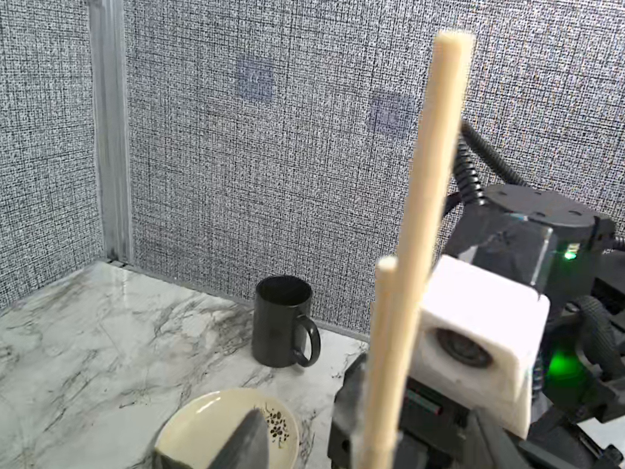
Find the distance between the black mug and the camera. In millimetres, please. Leave out the unit.
542
The black mug less wide than 58 mm? (Y/N)
N
